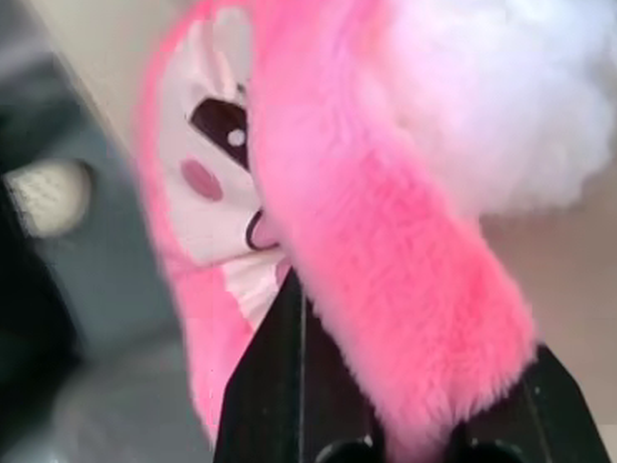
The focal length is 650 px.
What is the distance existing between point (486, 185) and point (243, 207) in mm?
48

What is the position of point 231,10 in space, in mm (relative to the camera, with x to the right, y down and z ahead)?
(-11, -32, 92)

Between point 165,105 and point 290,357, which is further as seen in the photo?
point 165,105

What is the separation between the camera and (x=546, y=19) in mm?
71

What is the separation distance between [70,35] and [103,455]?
0.203 metres

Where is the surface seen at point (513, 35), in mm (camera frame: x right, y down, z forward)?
(22, -21, 68)

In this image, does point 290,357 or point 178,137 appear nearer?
point 290,357

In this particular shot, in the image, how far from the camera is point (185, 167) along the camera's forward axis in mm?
108

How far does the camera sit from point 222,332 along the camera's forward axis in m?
0.111

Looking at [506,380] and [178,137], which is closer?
[506,380]

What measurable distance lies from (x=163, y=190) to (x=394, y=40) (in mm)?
58

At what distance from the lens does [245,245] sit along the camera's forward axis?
4.26 inches

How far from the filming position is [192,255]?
0.369 feet

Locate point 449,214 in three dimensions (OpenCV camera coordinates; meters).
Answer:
(0.013, -0.002, 0.061)

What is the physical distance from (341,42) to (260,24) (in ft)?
0.057

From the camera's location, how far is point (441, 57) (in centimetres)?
6.5

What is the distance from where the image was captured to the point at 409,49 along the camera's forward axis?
65 mm

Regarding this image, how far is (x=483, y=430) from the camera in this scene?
0.059 metres

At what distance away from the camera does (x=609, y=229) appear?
0.101m
